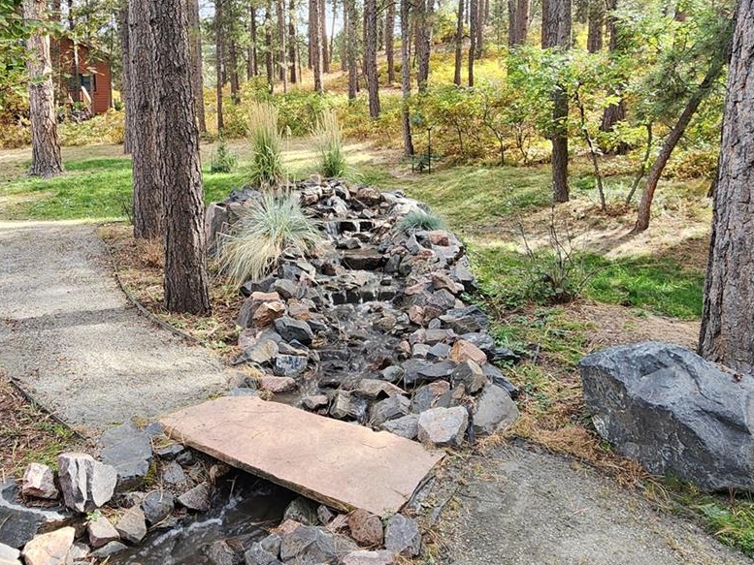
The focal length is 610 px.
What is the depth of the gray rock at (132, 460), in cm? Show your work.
Edges: (128, 422), (128, 489)
True span ~ 28.5 cm
Apparent span = 489 - 422 = 67 px
Distance from the camera = focal length * true span / apparent span = 610 * 28.5 / 67 = 259.5 cm
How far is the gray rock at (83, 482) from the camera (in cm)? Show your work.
Edges: (57, 480), (117, 480)
True span ~ 23.5 cm
Apparent span = 117 - 57 = 60 px
Distance from the camera = focal length * true span / apparent span = 610 * 23.5 / 60 = 238.9 cm
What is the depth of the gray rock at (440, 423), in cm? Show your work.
Edges: (417, 424), (468, 424)
True span ~ 22.3 cm
Apparent span = 468 - 417 = 51 px
Distance from the camera = focal length * true span / apparent span = 610 * 22.3 / 51 = 266.7 cm
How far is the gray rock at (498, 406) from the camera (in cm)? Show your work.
Edges: (489, 383), (489, 435)
True span ~ 24.2 cm
Apparent span = 435 - 383 = 52 px
Distance from the camera = focal length * true span / apparent span = 610 * 24.2 / 52 = 283.9 cm
